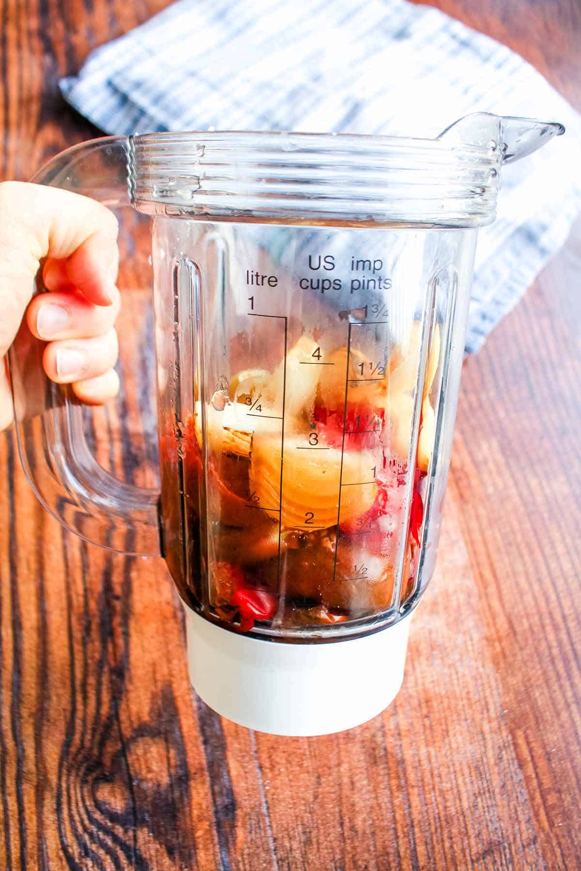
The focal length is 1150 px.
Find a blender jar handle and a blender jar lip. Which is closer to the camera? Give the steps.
Blender jar handle: pixel (65, 412), depth ≈ 47.3 cm
Blender jar lip: pixel (313, 178), depth ≈ 38.6 cm
Depths: 38.6 < 47.3
Answer: blender jar lip
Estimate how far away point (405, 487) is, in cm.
42.7
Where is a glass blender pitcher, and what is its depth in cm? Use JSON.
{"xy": [288, 396], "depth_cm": 40.2}
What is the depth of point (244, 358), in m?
0.409
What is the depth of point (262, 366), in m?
0.405
